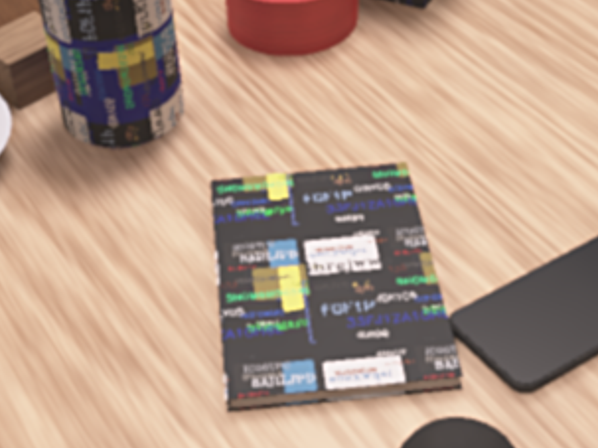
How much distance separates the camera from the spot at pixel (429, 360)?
Around 69.9cm.

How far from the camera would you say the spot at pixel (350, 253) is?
About 76.9cm.

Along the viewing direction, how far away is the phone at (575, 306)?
Somewhere near 73.1cm.

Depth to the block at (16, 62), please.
Depth: 89.5cm.

